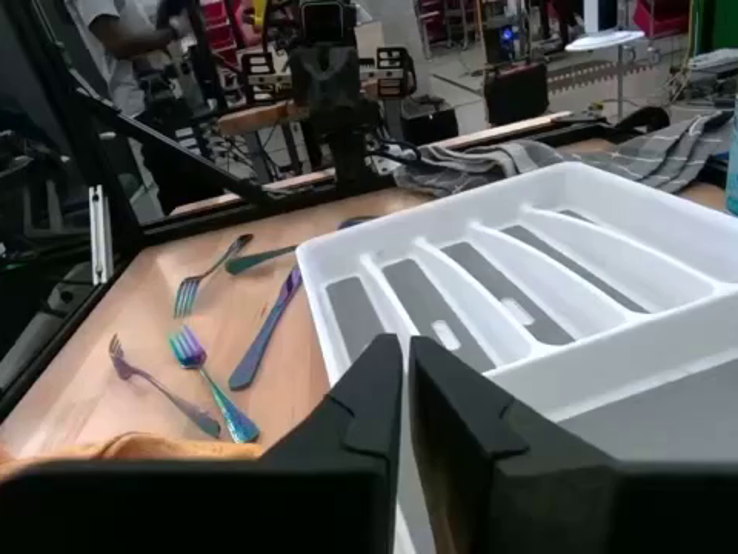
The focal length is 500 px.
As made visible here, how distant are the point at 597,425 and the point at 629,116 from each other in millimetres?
533

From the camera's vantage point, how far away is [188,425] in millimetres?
365

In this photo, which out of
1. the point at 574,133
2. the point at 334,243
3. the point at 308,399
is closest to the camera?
the point at 308,399

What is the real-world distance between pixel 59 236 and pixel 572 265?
2.417ft

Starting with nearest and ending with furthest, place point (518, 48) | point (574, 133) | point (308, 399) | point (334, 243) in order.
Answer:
point (308, 399)
point (334, 243)
point (574, 133)
point (518, 48)

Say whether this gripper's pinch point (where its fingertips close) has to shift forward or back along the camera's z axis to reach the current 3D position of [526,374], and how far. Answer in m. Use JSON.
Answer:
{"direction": "forward", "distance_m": 0.180}

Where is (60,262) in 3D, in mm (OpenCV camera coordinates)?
(-481, -23, 758)

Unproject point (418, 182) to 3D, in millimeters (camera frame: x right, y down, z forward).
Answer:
(68, -129, 679)

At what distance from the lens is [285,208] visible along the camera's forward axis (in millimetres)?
754

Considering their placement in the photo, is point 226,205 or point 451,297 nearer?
point 451,297

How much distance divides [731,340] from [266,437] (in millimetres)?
307

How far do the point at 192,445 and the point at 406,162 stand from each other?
0.52 m

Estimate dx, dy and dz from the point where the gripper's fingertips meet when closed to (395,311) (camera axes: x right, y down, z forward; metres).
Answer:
(0.013, 0.009, 0.294)

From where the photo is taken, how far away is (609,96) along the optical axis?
3.64 meters

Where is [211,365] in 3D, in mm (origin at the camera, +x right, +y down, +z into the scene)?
(-139, 78, 432)

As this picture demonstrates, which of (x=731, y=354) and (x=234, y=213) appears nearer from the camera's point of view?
(x=731, y=354)

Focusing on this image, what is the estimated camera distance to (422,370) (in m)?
0.09

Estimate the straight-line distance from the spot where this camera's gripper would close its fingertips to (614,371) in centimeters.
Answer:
24.2

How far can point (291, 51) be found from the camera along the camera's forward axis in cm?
53.1

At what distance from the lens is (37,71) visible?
61.5 cm

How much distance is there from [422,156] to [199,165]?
32.1cm

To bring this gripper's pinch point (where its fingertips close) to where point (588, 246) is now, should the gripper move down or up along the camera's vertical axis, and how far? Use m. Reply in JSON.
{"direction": "up", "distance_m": 0.045}

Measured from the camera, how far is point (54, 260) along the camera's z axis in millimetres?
756

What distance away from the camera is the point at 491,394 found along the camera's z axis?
75 millimetres

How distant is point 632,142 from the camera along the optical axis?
1.971 ft

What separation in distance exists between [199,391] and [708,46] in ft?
14.08

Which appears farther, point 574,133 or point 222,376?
point 574,133
